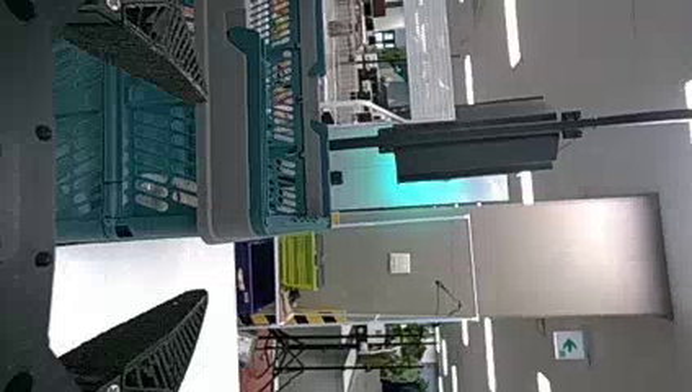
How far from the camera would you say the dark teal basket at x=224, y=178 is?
Estimated at 29.8 centimetres.
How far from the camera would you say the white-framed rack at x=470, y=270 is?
Estimated at 216.4 centimetres.
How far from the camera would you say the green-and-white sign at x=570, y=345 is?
Estimated at 293.7 centimetres.
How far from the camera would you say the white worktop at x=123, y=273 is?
Estimated at 45.1 centimetres.
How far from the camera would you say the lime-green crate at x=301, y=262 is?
Estimated at 203.7 centimetres.
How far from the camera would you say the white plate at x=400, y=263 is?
Estimated at 226.0 centimetres.
